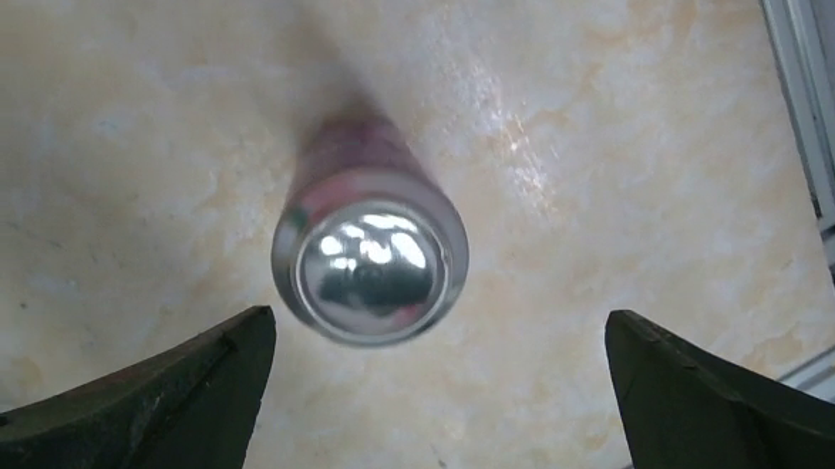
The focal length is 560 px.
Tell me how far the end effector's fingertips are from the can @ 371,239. 36 mm in a straight line.
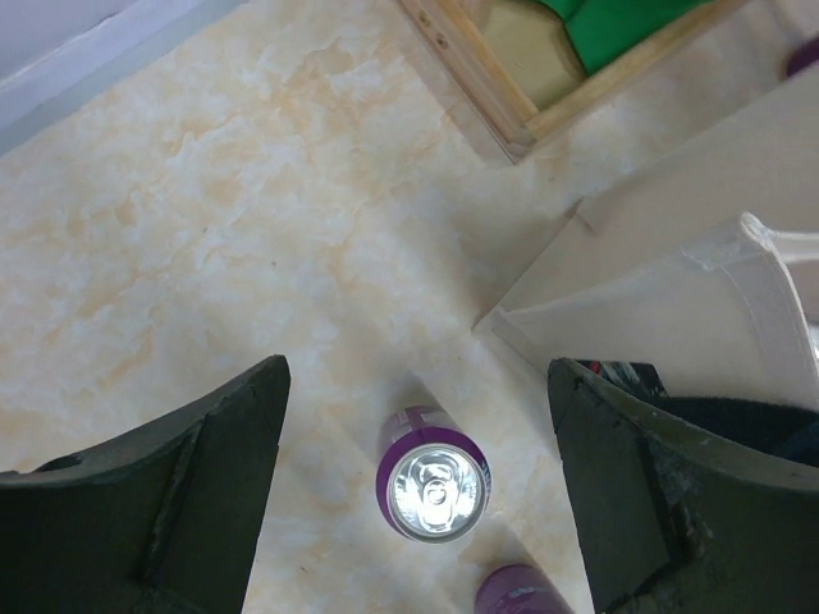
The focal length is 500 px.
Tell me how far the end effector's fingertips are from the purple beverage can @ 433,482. 139 mm in a straight line.
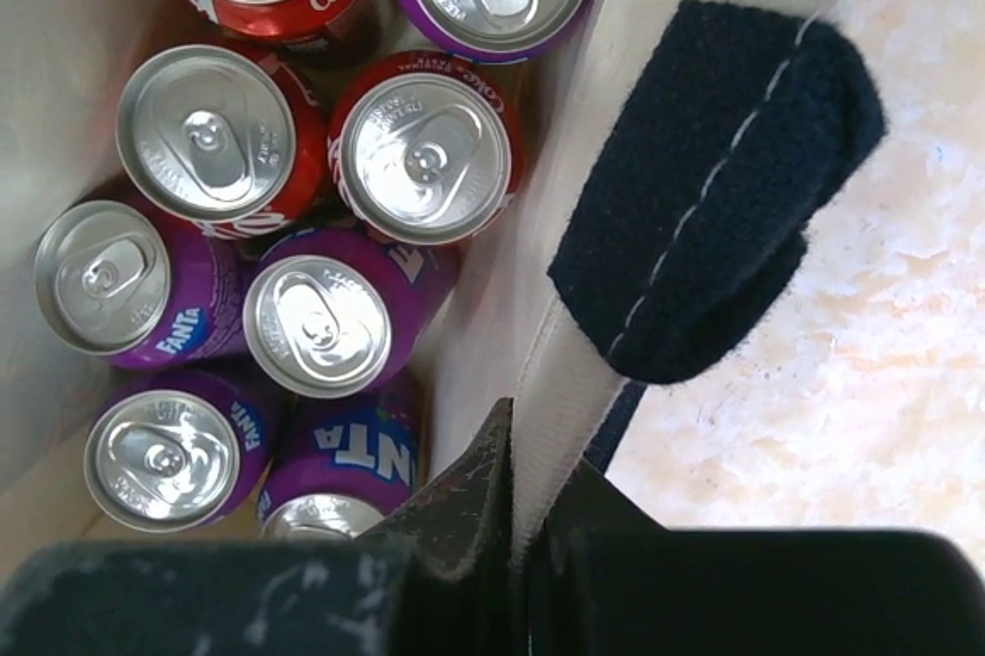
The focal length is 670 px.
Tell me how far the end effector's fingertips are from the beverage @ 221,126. 138 mm in a straight line.
